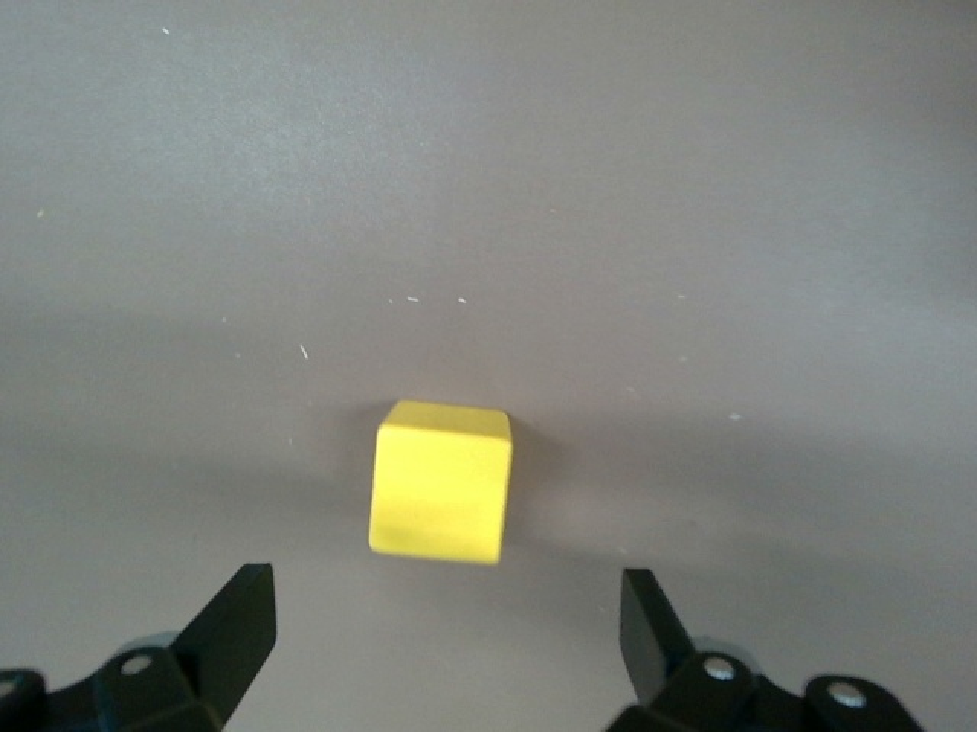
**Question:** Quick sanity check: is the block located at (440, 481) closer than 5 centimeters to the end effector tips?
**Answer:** nope

